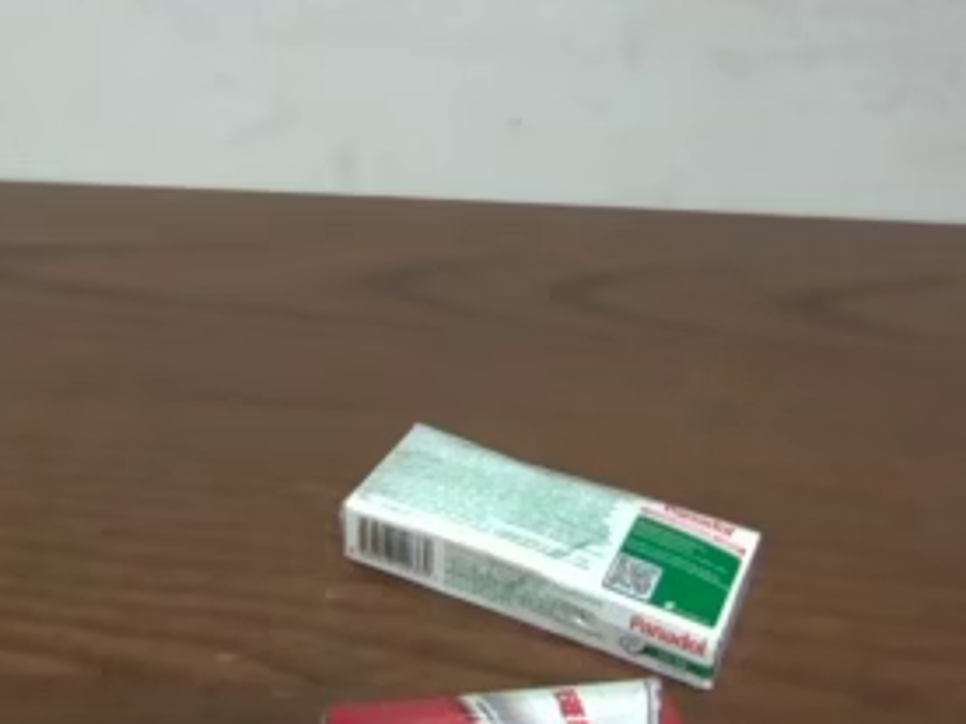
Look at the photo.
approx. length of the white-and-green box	11.7 centimeters
